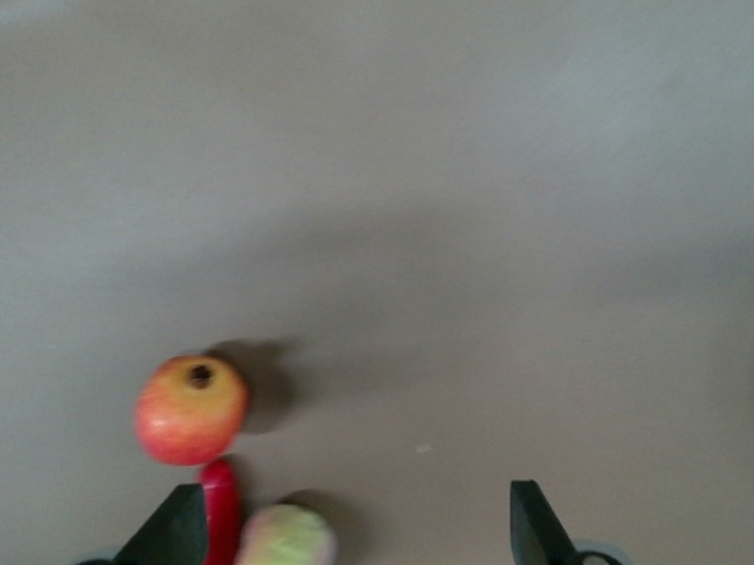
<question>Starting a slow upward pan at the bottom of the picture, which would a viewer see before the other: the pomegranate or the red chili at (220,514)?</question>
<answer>the red chili</answer>
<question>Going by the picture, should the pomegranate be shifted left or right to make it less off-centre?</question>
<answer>right</answer>
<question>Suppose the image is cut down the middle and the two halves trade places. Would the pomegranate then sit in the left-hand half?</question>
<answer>no</answer>
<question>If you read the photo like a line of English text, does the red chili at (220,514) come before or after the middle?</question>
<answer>before</answer>
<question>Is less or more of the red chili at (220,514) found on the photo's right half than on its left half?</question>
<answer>less</answer>
